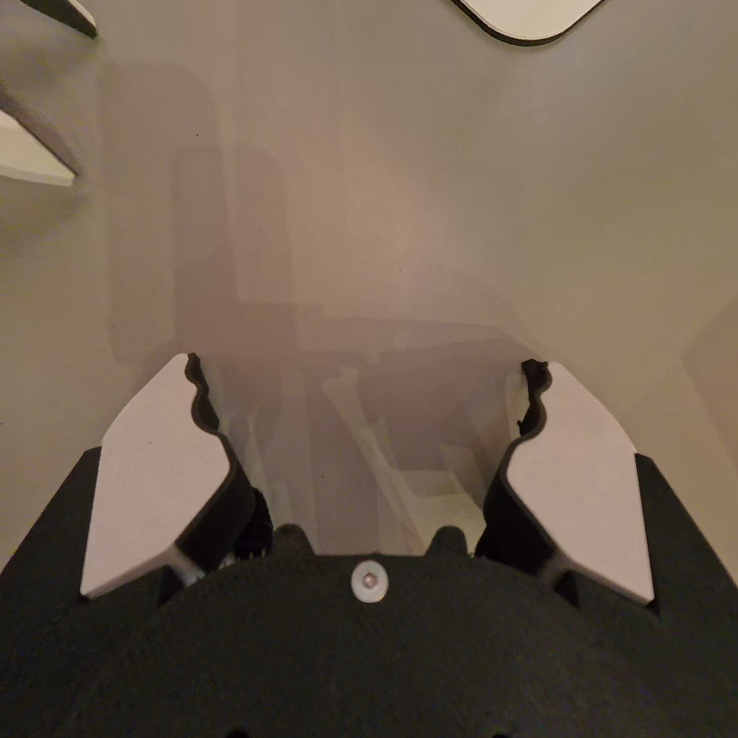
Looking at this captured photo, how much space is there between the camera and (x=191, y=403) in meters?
0.089

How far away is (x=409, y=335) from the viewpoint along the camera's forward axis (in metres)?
0.136

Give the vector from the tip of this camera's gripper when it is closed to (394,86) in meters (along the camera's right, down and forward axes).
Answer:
(0.012, -0.126, 0.006)

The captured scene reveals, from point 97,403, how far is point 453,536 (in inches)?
5.88

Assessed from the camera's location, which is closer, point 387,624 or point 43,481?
point 387,624

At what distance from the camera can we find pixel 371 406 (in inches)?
5.19

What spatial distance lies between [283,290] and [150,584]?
11.1cm

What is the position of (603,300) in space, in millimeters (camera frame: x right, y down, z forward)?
(105, -31, 138)

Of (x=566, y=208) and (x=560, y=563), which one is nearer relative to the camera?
(x=560, y=563)

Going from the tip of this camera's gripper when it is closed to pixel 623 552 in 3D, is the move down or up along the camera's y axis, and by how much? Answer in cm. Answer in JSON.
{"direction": "down", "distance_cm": 4.4}

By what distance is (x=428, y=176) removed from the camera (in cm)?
14.4

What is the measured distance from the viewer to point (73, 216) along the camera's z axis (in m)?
0.139

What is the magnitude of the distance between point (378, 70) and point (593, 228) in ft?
0.418

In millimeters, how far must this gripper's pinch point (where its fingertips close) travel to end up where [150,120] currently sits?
148

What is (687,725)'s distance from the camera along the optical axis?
0.040 meters

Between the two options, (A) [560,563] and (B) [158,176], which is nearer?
(A) [560,563]

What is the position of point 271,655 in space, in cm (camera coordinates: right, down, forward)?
(-1.3, 3.9, 4.2)

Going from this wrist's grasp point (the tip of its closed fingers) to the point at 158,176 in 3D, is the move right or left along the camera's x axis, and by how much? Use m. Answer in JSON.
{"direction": "left", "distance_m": 0.097}

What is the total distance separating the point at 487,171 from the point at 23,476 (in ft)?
0.785

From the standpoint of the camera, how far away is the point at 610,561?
0.184 feet

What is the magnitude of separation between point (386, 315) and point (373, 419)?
0.150ft

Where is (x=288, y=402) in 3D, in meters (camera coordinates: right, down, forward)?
(-0.034, 0.014, 0.132)

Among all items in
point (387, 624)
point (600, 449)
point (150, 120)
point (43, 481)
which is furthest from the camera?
point (150, 120)

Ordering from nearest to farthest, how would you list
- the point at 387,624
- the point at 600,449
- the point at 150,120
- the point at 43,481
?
the point at 387,624
the point at 600,449
the point at 43,481
the point at 150,120

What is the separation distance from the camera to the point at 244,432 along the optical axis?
130 millimetres

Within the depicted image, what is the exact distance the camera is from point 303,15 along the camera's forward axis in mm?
153

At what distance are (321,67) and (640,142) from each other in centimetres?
15.7
